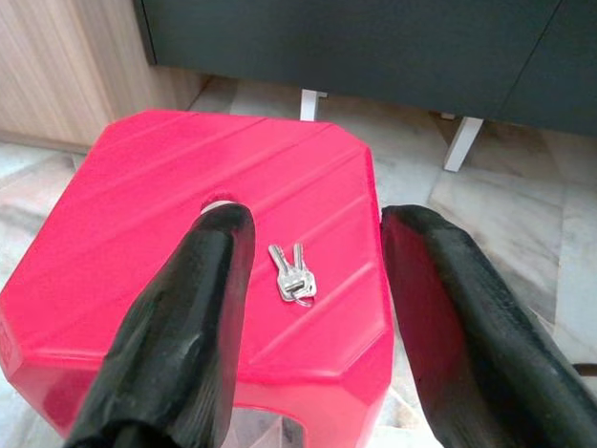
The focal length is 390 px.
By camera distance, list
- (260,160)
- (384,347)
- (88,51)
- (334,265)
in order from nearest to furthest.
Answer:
(384,347) → (334,265) → (260,160) → (88,51)

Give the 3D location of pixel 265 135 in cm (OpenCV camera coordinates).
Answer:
(-3.1, -8.3, 35.7)

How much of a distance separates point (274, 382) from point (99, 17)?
0.756m

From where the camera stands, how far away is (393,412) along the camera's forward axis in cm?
62.8

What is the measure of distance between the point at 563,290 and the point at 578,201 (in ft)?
1.151

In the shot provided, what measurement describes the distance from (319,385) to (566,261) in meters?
0.899

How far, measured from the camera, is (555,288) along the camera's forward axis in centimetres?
82.1

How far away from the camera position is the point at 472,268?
6.4 cm

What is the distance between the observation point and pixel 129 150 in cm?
33.5

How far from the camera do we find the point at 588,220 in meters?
0.978

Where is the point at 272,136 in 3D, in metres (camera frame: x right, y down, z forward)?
(-0.024, -0.083, 0.358)

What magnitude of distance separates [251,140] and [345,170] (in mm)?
91

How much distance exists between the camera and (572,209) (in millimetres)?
1001

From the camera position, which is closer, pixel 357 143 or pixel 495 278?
pixel 495 278

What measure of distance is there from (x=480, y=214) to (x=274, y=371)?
88.5 centimetres

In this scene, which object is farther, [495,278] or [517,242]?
[517,242]

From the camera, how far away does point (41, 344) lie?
8.63 inches

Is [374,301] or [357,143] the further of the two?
[357,143]

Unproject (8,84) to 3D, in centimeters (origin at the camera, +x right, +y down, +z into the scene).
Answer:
(-57.3, -27.5, 74.7)

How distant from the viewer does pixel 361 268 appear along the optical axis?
260 mm

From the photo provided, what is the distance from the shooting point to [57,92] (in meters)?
0.736

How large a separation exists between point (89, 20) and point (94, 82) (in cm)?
10.5

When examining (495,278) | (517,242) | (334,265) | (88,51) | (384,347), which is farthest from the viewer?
(517,242)
